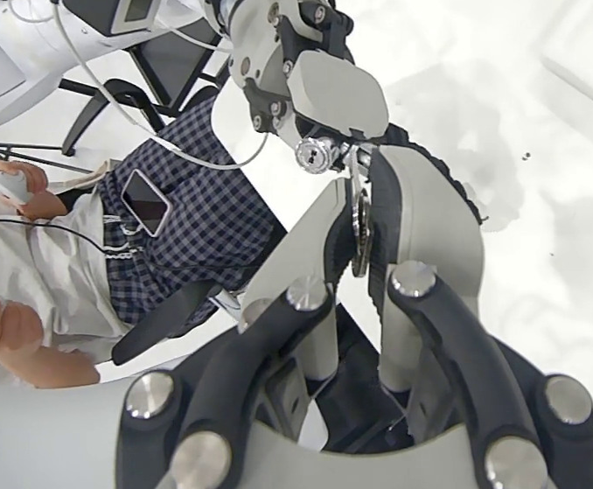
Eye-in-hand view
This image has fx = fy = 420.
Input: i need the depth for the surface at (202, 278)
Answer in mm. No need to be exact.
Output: about 853 mm
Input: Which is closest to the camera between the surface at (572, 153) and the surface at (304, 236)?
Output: the surface at (304, 236)
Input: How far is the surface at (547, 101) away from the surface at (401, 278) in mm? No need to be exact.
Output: about 417 mm
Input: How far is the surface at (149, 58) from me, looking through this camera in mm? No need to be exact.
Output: about 1305 mm
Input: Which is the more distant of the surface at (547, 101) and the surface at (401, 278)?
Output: the surface at (547, 101)
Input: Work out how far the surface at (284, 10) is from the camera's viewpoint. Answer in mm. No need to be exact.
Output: about 224 mm
